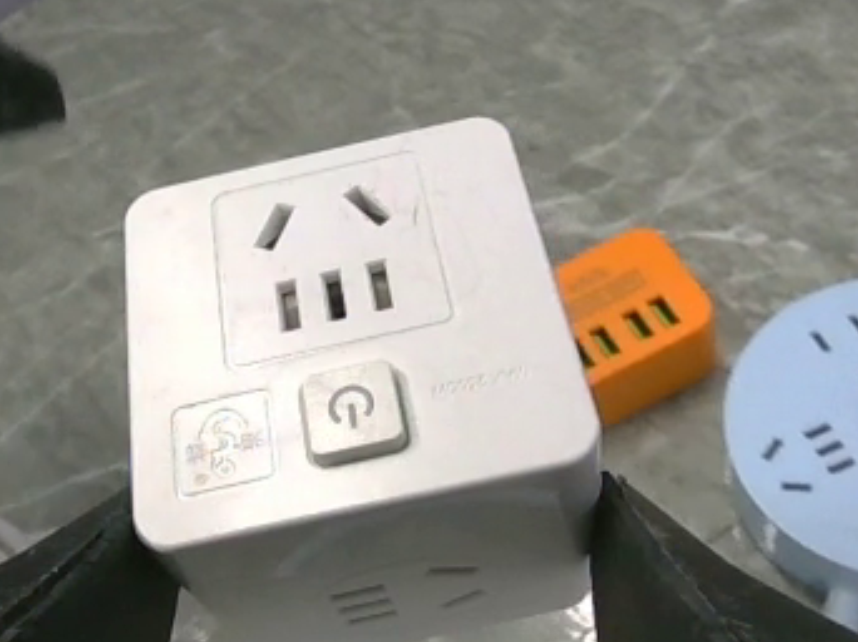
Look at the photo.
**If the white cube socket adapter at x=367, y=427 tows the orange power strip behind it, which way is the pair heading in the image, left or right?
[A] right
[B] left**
B

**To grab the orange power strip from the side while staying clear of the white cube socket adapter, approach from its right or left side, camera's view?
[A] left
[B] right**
B

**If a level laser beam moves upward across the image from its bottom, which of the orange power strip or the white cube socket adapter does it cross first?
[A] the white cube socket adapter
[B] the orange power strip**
A

